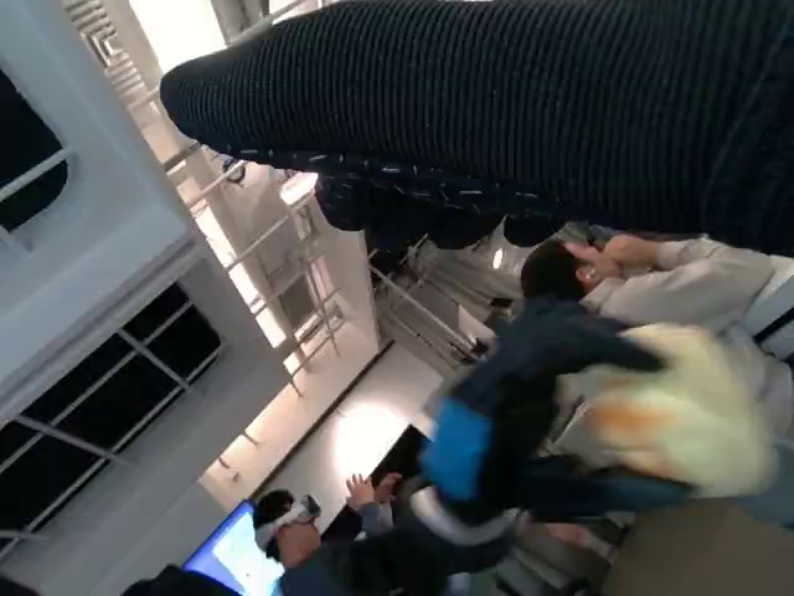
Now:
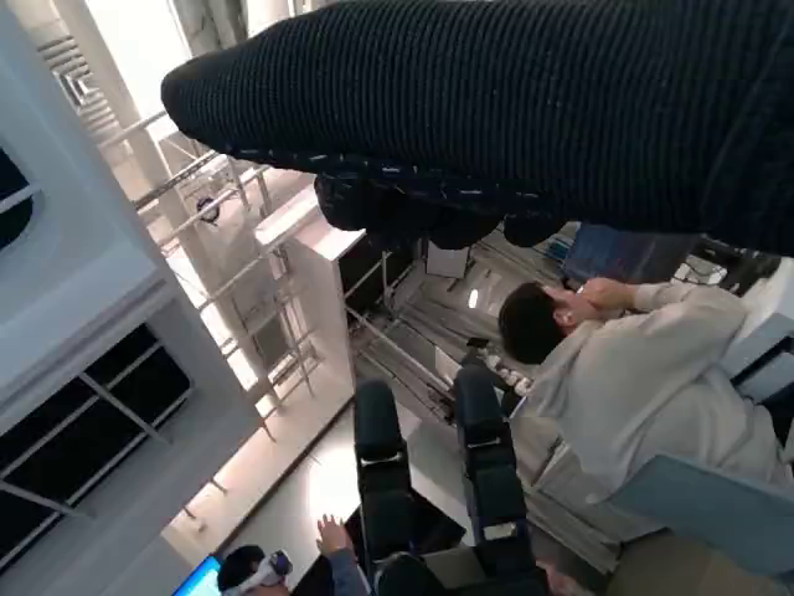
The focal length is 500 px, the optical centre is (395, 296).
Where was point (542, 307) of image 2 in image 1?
[565, 265]
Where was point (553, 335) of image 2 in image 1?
[575, 293]
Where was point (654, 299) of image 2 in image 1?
[678, 257]
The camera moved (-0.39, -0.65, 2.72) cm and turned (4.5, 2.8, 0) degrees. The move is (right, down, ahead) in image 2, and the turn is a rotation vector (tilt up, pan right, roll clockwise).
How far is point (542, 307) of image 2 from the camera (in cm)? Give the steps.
Same point in image 1: (565, 265)
Lens distortion: small
Corrected for the turn = (565, 265) rotated by (-4.5, -2.8, 0) degrees = (538, 304)
Disparity in x = 538 - 542 = -4 px, too small to triangulate
Depth by eye: about 125.0 cm
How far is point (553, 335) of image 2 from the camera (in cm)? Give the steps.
Same point in image 1: (575, 293)
Lens distortion: small
Corrected for the turn = (575, 293) rotated by (-4.5, -2.8, 0) degrees = (548, 332)
Disparity in x = 548 - 553 = -5 px, too small to triangulate
Depth by eye: about 122.8 cm
